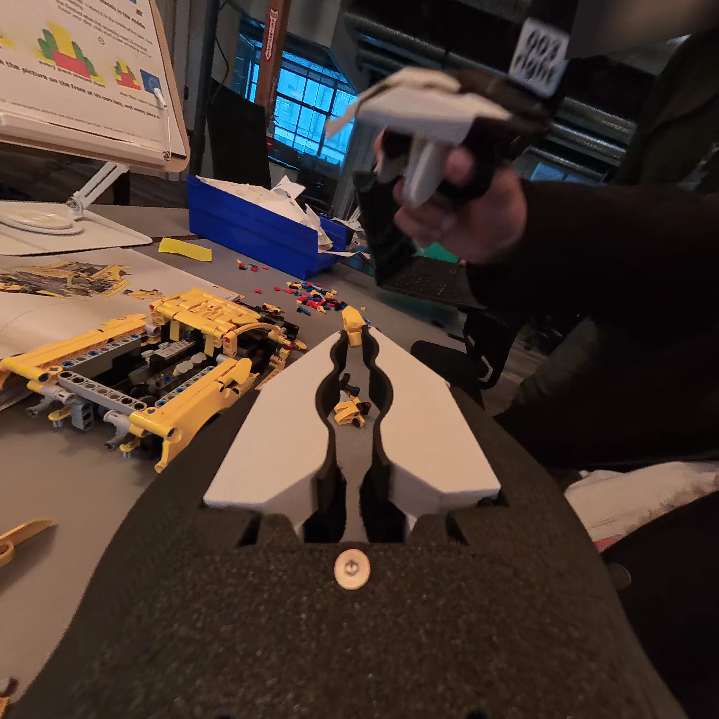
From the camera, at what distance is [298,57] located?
4866 millimetres

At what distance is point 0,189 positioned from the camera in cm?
176.4

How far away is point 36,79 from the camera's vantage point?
0.997 feet

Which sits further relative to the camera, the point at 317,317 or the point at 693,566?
the point at 317,317

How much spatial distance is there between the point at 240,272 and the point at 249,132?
1.27 meters

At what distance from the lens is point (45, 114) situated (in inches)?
12.24

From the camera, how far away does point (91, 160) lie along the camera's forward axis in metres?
3.50

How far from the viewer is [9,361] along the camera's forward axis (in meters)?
0.17

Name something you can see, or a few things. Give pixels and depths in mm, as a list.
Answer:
- chassis (155,373): 220 mm
- counter (78,486): 172 mm

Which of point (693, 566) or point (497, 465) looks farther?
point (693, 566)

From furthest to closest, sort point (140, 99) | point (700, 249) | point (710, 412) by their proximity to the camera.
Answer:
point (140, 99) → point (700, 249) → point (710, 412)

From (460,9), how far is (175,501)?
582.3 cm

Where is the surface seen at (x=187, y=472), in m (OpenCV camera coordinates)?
(-0.040, 0.026, 0.069)

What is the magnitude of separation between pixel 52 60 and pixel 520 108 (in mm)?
467

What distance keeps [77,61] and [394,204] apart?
40.6cm

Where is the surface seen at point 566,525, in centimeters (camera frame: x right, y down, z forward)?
(4.1, 3.3, 6.0)

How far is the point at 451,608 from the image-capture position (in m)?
0.04

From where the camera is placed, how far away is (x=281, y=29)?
11.043ft
